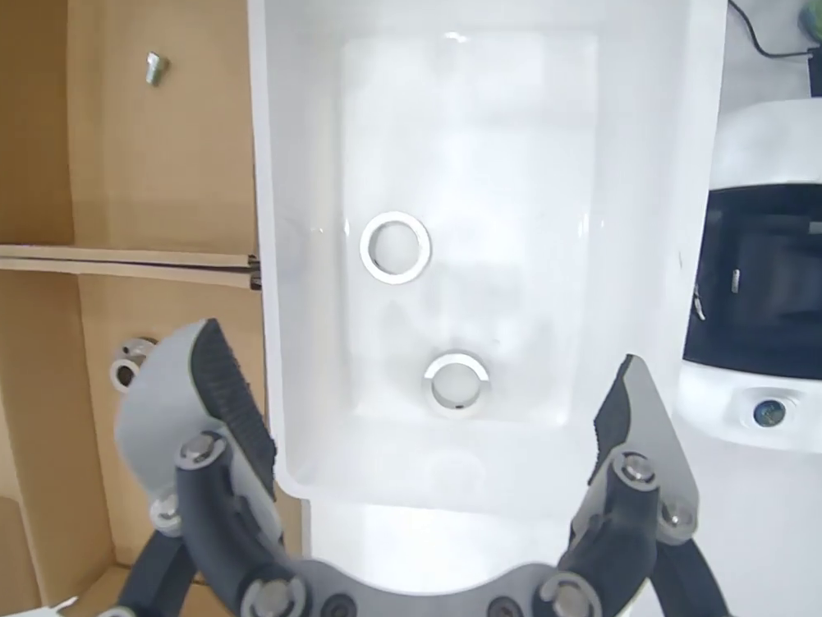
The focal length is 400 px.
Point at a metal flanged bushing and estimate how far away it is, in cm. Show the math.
Pixel: (367, 243)
Edges: (395, 211), (395, 284)
Size in the image = 284 − 211 = 73 px
Real size ≈ 5.0 cm
Depth = focal length × real size ÷ size in the image = 400 × 5.0 ÷ 73 = 27.4 cm
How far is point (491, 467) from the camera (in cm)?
26.9
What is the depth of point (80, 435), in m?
0.338
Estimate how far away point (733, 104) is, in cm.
84.0
